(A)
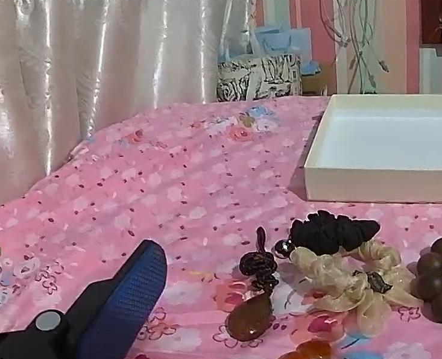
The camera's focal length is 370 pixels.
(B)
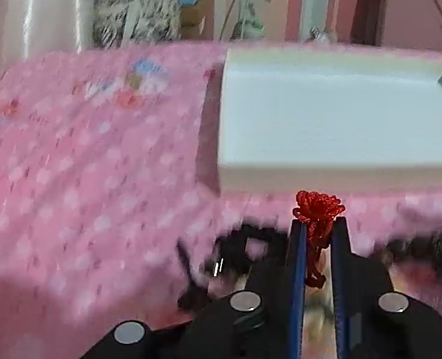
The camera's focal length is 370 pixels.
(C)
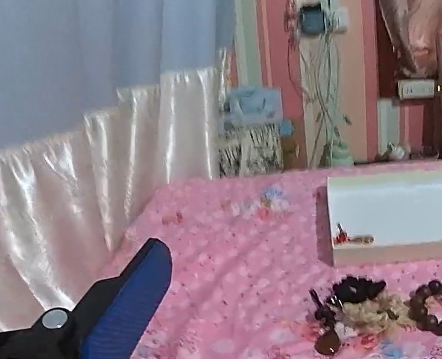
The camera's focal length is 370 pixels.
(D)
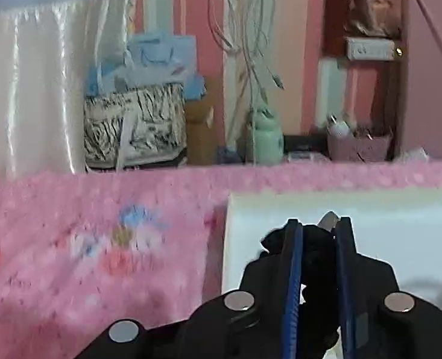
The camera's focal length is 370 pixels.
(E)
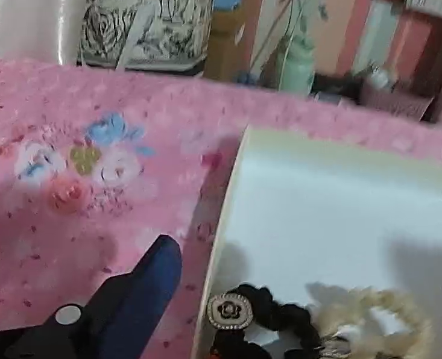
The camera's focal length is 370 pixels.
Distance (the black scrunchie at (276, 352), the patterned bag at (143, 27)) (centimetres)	52
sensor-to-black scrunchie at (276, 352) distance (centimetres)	18
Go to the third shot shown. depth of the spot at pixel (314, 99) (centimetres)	136
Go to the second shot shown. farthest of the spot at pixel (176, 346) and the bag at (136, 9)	bag at (136, 9)
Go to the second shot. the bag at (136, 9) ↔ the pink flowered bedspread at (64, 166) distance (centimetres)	52
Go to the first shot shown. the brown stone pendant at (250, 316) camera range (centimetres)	21
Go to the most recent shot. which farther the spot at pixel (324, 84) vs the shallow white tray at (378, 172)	spot at pixel (324, 84)
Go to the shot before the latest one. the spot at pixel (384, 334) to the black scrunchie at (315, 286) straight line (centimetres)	4
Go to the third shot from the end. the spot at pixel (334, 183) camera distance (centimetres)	69
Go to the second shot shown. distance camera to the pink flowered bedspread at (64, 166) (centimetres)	33
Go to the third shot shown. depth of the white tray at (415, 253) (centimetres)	46
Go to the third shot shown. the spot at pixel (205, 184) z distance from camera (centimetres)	81
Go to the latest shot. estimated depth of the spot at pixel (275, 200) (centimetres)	28
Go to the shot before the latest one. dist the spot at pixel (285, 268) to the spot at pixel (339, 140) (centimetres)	104
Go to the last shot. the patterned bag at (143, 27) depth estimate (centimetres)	55
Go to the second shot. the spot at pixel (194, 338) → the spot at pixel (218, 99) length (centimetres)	38
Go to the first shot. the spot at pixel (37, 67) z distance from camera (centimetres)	44
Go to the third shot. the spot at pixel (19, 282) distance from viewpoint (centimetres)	40
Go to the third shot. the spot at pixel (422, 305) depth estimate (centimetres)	37
